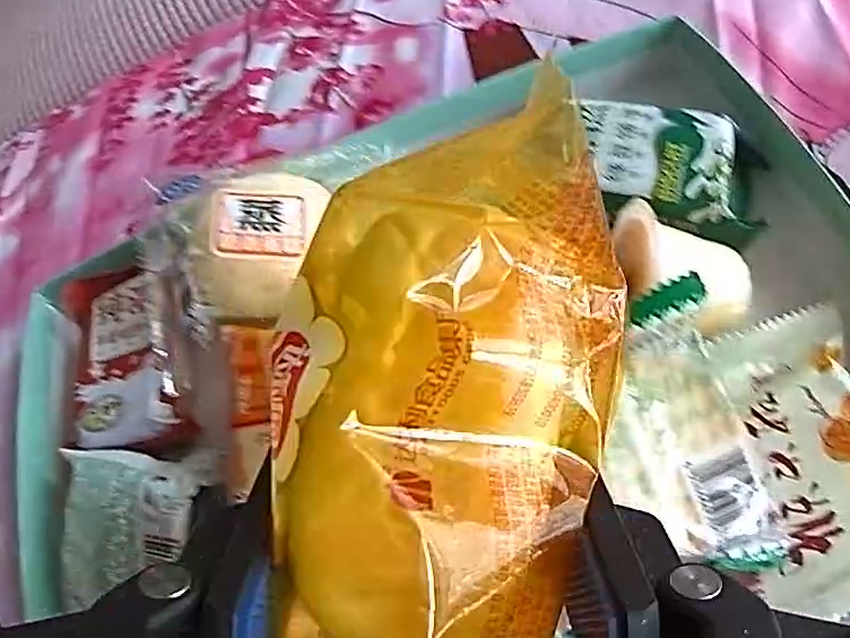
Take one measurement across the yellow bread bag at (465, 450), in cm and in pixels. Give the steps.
Real span ~ 4.8 cm
Endpoints: (275, 400), (594, 484)
Span in the image = sqrt((594 - 275)**2 + (484 - 400)**2) = 330 px
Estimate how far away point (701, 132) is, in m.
0.21
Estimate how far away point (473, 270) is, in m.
0.10
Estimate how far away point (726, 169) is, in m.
0.20
